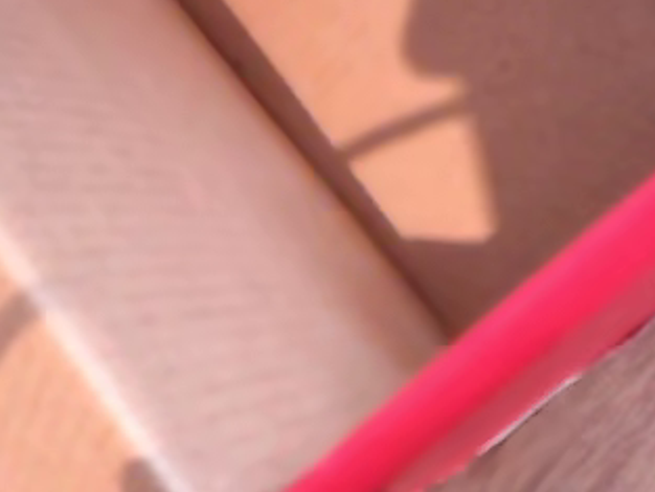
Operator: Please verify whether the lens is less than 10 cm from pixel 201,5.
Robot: No
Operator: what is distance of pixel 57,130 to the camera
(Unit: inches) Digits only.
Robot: 5.6
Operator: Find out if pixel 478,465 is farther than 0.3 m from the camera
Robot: No
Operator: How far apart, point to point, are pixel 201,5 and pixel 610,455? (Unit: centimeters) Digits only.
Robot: 13.8
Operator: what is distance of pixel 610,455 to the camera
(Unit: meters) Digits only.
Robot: 0.189
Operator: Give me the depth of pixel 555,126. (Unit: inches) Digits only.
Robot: 7.6
